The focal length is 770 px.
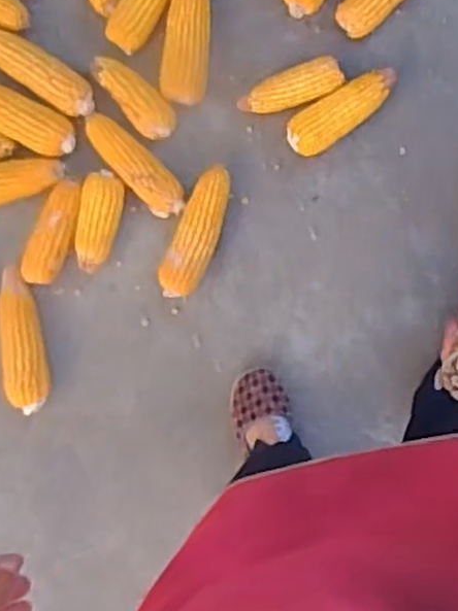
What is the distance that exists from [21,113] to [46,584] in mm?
714

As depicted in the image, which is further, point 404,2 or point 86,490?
point 86,490

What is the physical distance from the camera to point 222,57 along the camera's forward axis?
111.7 cm

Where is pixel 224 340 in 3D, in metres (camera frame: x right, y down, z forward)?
(-0.003, 0.051, 1.201)

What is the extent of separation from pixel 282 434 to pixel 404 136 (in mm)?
477

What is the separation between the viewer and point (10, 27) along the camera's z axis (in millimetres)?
1165

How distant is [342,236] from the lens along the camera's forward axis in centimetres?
115.1

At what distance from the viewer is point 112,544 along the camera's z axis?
1259 millimetres

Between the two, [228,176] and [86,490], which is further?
[86,490]

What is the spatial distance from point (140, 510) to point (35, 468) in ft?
0.56

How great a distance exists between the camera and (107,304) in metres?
1.20

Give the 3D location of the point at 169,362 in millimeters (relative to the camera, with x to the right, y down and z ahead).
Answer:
(-85, 84, 1217)

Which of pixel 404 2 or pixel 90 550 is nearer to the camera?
pixel 404 2

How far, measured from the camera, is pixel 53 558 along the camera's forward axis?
1271 mm

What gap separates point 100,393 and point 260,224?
355 mm

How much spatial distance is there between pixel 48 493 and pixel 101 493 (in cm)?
7.8

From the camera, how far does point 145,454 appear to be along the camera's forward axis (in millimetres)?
1244

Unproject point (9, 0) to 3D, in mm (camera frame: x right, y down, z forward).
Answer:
(-316, -450, 1160)

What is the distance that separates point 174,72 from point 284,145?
7.39 inches

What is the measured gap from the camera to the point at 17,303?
3.913ft

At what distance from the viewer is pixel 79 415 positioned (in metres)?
1.24
